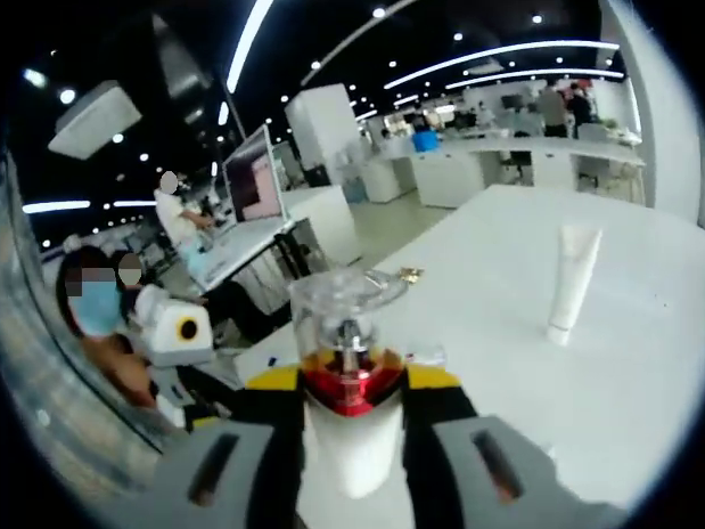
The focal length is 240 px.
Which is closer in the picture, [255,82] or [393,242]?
[393,242]

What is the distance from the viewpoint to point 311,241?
2080 mm

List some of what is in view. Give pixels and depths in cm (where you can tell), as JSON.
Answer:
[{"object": "bottle", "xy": [345, 450], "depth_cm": 9.1}, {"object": "tube", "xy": [572, 279]}]

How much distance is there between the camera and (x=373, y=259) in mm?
2222

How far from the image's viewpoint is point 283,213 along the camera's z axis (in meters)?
0.520

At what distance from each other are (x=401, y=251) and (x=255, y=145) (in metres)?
0.477

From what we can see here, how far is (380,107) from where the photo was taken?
15.988ft

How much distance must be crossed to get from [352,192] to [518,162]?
113.78 inches

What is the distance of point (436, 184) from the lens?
263.9 cm

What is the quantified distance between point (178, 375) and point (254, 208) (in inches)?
20.75

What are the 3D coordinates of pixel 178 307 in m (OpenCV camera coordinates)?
(-0.169, 0.042, 0.184)

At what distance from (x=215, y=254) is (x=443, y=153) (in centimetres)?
253.9

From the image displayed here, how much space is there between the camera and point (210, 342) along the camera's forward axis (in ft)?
0.696

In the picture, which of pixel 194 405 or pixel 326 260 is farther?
pixel 326 260

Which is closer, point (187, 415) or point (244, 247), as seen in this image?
point (187, 415)

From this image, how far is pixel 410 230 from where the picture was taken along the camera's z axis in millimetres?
2491

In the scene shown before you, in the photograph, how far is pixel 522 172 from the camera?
95.77 inches

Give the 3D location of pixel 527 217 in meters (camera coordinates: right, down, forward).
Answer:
(0.529, -0.140, 0.567)
